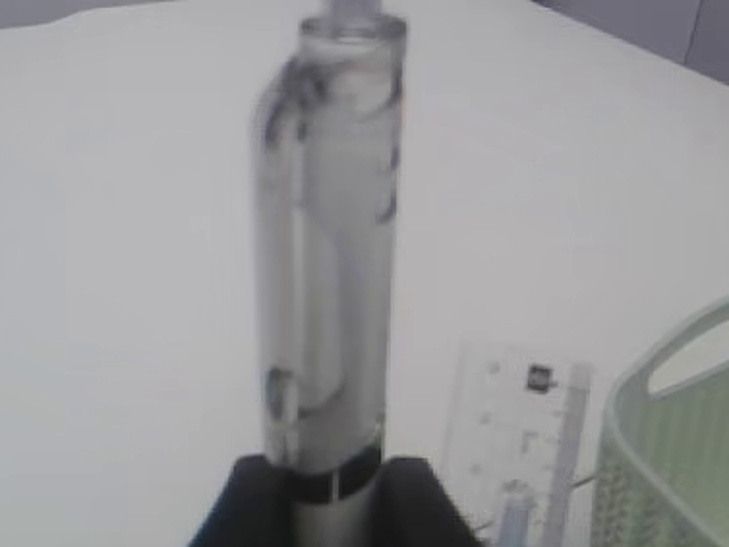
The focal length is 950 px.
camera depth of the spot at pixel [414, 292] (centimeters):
47.1
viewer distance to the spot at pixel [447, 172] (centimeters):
58.7
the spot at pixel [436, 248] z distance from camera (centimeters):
50.8
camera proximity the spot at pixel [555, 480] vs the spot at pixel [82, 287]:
spot at pixel [555, 480]
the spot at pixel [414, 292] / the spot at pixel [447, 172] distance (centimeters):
13.9
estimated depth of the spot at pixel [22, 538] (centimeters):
31.9
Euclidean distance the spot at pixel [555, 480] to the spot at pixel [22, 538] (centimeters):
21.8
